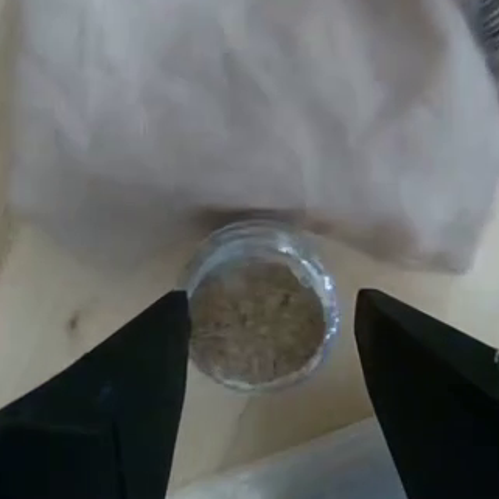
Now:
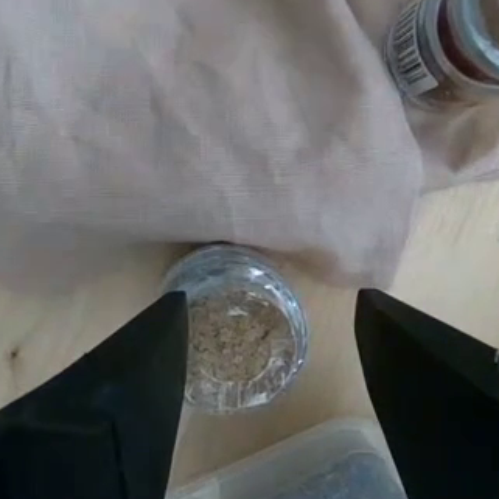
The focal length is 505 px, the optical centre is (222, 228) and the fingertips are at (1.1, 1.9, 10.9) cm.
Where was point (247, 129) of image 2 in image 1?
[322, 91]
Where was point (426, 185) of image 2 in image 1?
out of view
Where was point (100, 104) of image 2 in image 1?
[172, 62]
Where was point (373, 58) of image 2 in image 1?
[458, 18]
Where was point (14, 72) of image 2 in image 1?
[88, 26]
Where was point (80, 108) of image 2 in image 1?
[151, 64]
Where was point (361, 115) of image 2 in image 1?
[444, 77]
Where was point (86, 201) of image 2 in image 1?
[152, 163]
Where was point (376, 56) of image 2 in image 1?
[461, 17]
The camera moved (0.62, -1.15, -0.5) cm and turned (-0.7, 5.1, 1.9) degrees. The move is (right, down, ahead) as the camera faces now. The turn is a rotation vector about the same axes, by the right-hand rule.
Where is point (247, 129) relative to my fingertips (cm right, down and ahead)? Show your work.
Match in image 1: (322, 91)
Lens distortion: small
Corrected for the turn = (322, 91) rotated by (0.7, -5.1, -1.9) degrees = (272, 84)
Disparity in y = 84 - 129 = -45 px
Pixels from centre = 84 - 228 = -144 px
Depth = (focal length × move down - pixels from centre × move ahead) / disparity = (505 × (-1.15) - (-144) × (-0.5)) / (-45) = (-580.75 - 72) / (-45) = -652.75 / (-45) = 14.5 cm
Right of the camera = (x - centre x) × depth / focal length = (247 - 222) × 14.5 / 505 = 0.7 cm
Down from the camera = (y - centre y) × depth / focal length = (129 - 228) × 14.5 / 505 = -2.8 cm
From the fingertips = (right, down, depth) - fingertips = (0.7, -2.8, 14.5) - (1.1, 1.9, 10.9) = (-0.4, -4.7, 3.6) cm
Would closing now pinch that exact spot? no
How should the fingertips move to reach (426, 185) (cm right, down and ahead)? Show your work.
Match in image 1: out of view, so can't triangulate
Estimated depth ≈ 15.7 cm
Right of the camera = (x - centre x) × depth / focal length = (426 - 222) × 15.7 / 505 = 6.3 cm
Down from the camera = (y - centre y) × depth / focal length = (185 - 228) × 15.7 / 505 = -1.3 cm
From the fingertips = (right, down, depth) - fingertips = (6.3, -1.3, 15.7) - (1.1, 1.9, 10.9) = (5.2, -3.2, 4.8) cm
Would closing now pinch that exact spot? no
